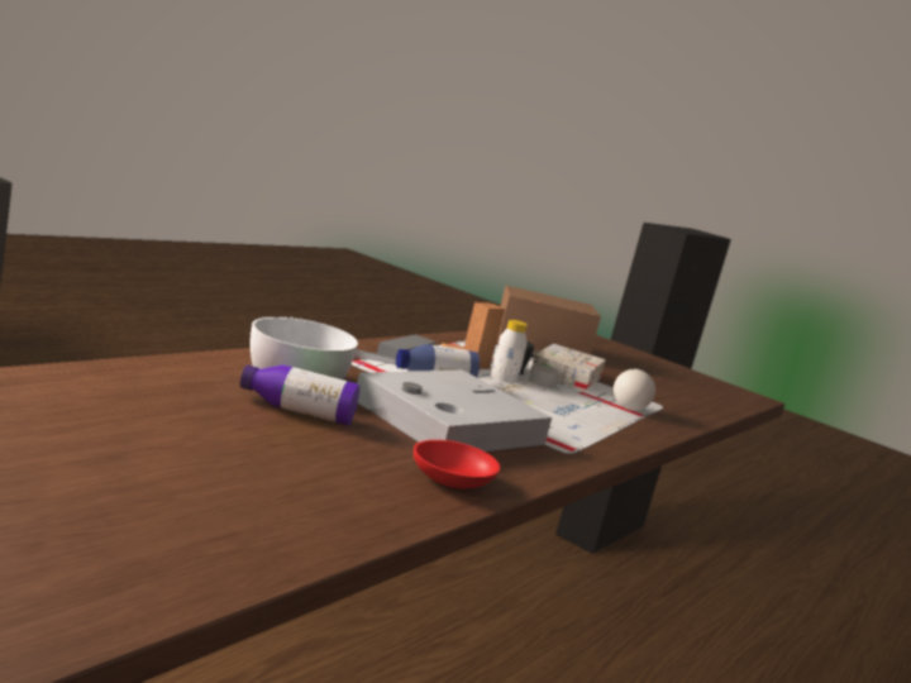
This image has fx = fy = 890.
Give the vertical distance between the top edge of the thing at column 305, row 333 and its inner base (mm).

61 millimeters.

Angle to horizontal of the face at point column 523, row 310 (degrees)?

90 deg.

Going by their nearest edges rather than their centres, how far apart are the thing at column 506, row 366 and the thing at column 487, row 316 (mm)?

20 millimeters.

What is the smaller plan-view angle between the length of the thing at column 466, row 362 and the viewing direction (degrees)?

69 deg.

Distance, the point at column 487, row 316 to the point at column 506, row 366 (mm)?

87 millimeters.

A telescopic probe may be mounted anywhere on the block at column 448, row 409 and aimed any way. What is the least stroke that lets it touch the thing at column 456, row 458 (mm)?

14 millimeters.

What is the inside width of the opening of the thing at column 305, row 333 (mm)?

137 millimeters.

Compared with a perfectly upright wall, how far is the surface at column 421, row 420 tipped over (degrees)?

1 deg.

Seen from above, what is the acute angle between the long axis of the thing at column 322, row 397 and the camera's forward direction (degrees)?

86 deg.

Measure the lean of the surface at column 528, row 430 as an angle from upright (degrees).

0 deg.

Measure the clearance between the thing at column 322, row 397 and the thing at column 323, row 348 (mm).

28 millimeters.

